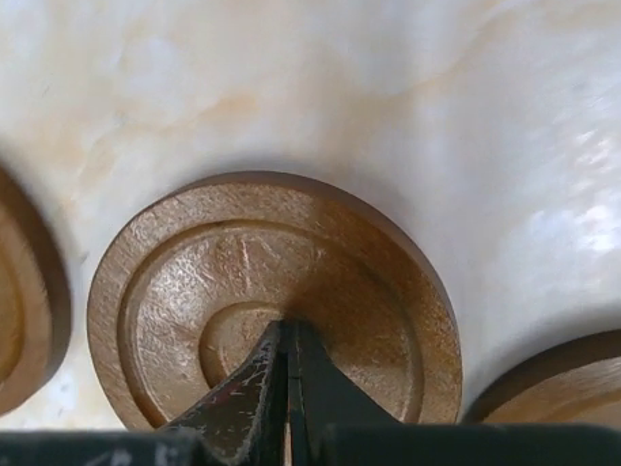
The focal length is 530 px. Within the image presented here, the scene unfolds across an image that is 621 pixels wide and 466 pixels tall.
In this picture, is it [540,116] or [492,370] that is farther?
[492,370]

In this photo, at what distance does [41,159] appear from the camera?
0.505 ft

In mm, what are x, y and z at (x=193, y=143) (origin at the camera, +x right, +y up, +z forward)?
(-31, 24, 142)

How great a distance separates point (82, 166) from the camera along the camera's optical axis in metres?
0.151

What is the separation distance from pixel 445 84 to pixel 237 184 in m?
0.055

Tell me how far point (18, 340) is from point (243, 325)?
3.05 inches

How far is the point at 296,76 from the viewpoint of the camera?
0.130m

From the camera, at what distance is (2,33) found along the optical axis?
0.143m

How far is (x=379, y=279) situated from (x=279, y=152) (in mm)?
41

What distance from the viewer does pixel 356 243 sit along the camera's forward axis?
13.3 centimetres

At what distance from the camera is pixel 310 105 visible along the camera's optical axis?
132 millimetres

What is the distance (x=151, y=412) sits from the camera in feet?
0.541

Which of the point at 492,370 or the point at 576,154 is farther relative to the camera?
the point at 492,370

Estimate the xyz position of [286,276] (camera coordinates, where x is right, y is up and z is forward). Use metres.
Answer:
(-0.006, -0.012, 0.140)

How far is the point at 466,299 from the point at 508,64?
0.059m

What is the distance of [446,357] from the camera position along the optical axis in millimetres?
138

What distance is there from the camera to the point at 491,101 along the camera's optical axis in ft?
0.402

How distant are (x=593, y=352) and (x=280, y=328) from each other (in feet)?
0.255

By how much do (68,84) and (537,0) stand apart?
11.8 centimetres

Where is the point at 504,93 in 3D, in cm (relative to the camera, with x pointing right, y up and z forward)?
(4.4, 3.1, 12.1)
